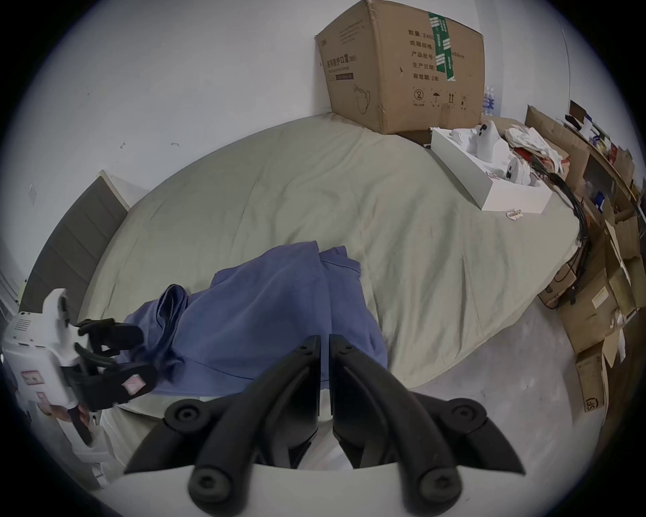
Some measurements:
Can you see whether the spot at pixel (169, 228) or the spot at pixel (299, 237) is farther from the camera?
a) the spot at pixel (169, 228)
b) the spot at pixel (299, 237)

a) the spot at pixel (169, 228)

What's the distance from my viewpoint to the spot at pixel (376, 191)?
a) 145.2 cm
b) 88.8 cm
c) 54.3 cm
d) 33.2 cm

d) 33.2 cm

depth of the spot at pixel (311, 190)
a) 11.0 cm
b) 16.4 cm
c) 36.6 cm
d) 24.5 cm

c) 36.6 cm

please estimate depth for the spot at pixel (174, 182)
a) 70.9 cm
b) 123.1 cm

a) 70.9 cm

In terms of distance from the camera, does the spot at pixel (416, 195) exceed the spot at pixel (416, 389)?
a) No
b) Yes

b) Yes

Please compute the straight-line distance between the spot at pixel (169, 228) and the spot at pixel (416, 389).
a) 299.4 cm
b) 63.9 cm
c) 29.5 cm
d) 138.3 cm

b) 63.9 cm

